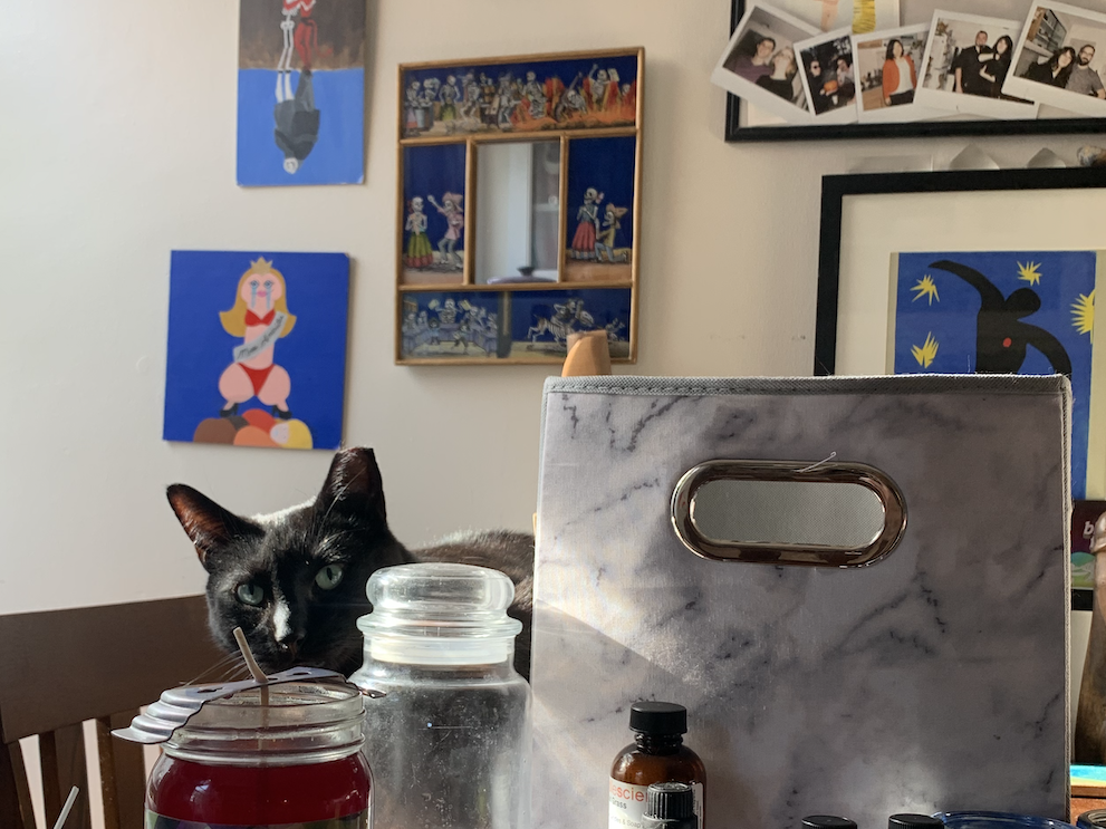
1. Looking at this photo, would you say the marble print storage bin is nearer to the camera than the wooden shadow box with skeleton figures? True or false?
true
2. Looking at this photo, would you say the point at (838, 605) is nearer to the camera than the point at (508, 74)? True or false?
true
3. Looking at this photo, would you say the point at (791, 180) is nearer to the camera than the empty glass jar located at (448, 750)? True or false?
false
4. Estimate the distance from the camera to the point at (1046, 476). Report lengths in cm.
~79.4cm
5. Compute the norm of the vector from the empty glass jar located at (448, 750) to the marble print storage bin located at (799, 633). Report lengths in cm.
~19.6cm
